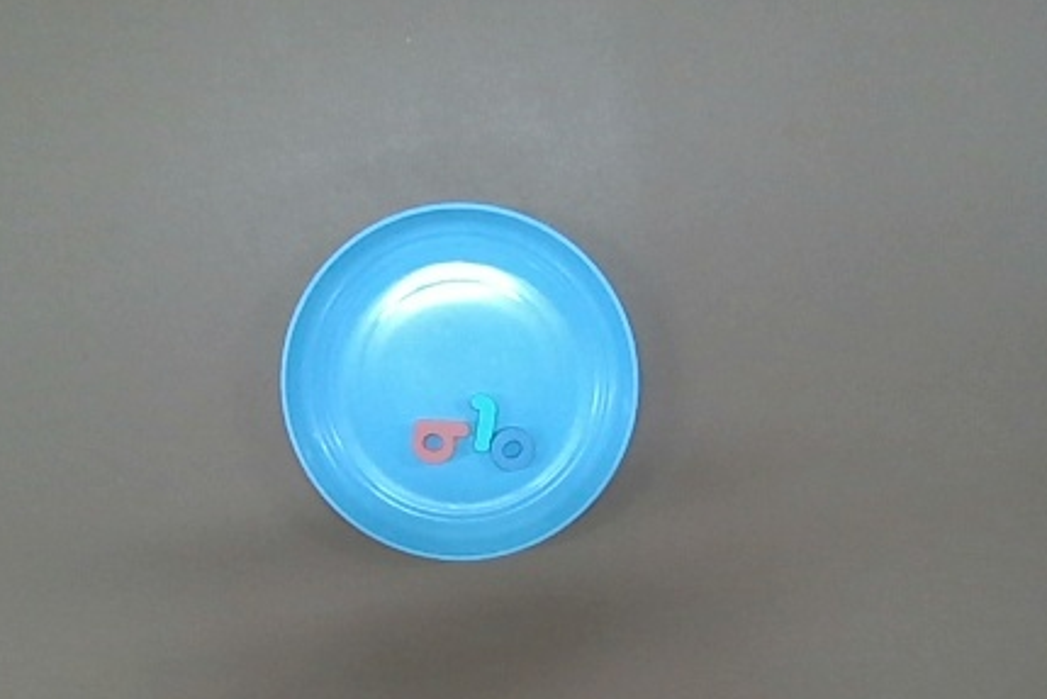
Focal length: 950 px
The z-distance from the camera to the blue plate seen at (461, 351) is 53.8 centimeters.
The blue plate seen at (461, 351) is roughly 19.6 centimeters across.
